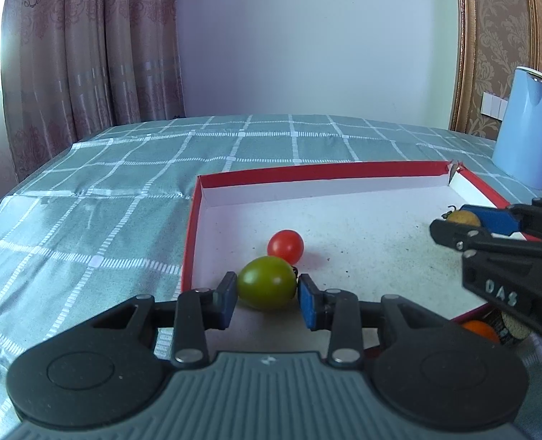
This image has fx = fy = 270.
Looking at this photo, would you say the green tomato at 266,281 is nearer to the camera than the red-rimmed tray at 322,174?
yes
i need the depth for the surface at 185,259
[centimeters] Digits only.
15.7
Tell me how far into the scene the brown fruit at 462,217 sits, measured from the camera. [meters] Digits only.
0.157
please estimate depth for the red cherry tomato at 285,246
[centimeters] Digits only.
18.5
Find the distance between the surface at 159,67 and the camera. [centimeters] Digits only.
102.9
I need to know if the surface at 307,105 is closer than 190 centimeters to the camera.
yes
